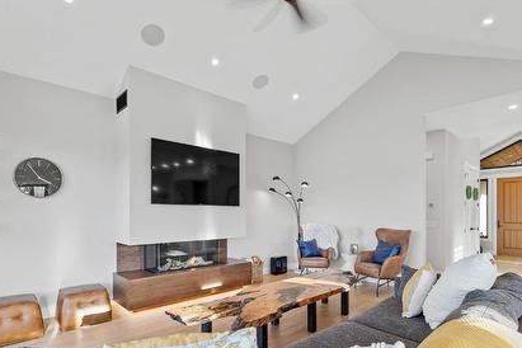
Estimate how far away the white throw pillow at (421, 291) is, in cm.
212.1
